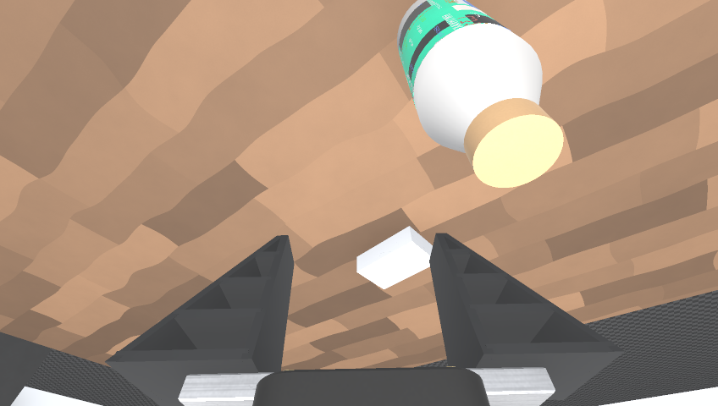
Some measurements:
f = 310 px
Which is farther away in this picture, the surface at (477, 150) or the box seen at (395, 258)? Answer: the box seen at (395, 258)
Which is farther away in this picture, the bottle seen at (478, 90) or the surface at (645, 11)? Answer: the surface at (645, 11)
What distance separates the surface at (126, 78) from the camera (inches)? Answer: approx. 9.7 inches
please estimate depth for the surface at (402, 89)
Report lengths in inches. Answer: approx. 9.9 inches
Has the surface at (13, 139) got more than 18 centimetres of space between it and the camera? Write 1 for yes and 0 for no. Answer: 1
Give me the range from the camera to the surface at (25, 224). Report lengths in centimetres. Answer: approx. 35.7 centimetres
